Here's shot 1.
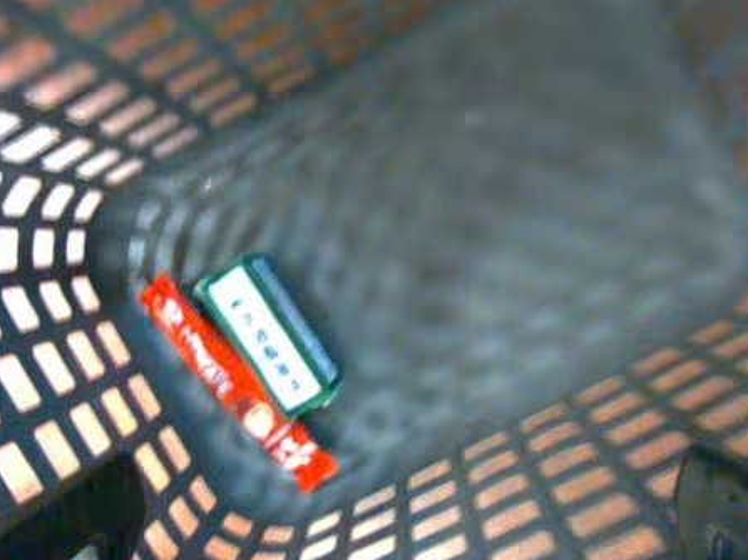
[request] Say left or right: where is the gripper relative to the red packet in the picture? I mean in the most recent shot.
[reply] right
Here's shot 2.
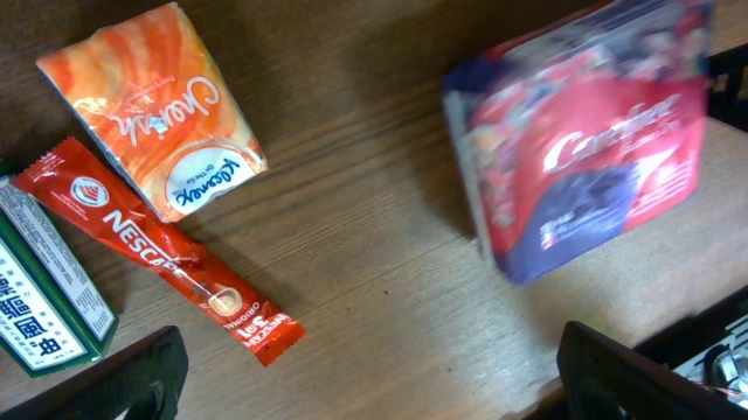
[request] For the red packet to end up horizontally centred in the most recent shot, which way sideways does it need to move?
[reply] right
